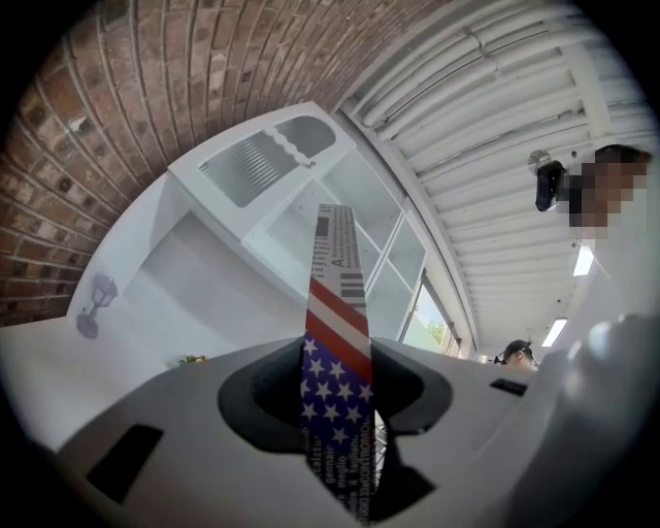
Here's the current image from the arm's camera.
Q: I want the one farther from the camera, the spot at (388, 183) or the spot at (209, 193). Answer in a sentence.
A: I think the spot at (388, 183).
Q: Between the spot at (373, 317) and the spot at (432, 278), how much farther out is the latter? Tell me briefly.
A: 1.260 m behind.
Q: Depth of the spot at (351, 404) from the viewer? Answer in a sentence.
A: That's 0.071 m.
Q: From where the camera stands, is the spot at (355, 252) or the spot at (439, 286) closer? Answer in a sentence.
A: I'd say the spot at (355, 252).
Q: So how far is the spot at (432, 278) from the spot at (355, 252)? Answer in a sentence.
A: I'd say 2.419 m.
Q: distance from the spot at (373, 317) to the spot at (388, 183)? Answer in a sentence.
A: They're about 1.202 m apart.
